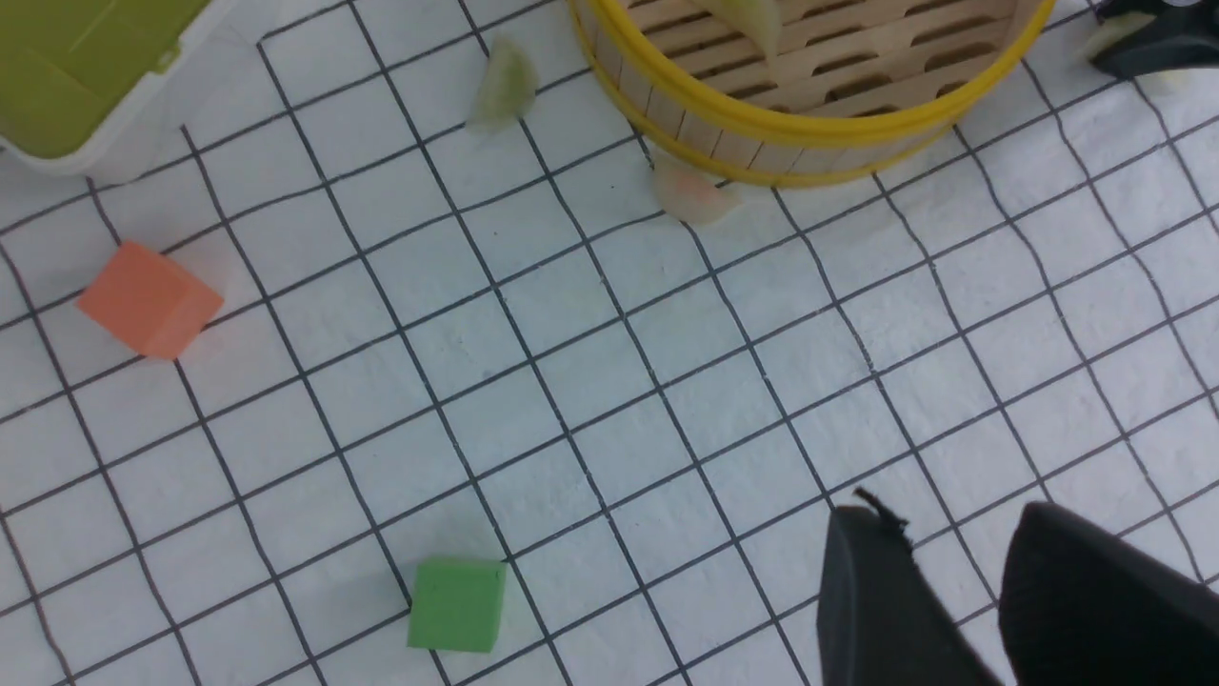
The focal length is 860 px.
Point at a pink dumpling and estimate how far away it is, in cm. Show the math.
Position in the image: (689, 194)
Endpoints: (651, 172), (723, 216)
Span in the image = √((723 − 651)² + (216 − 172)²) = 84 px
Actual span ≈ 4.1 cm
Distance = focal length × actual span / span in the image = 860 × 4.1 / 84 = 42.0 cm
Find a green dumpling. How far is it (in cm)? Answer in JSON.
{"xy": [500, 80], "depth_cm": 41.9}
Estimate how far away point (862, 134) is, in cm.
36.5
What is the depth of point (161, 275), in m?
0.369
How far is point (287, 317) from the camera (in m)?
0.402
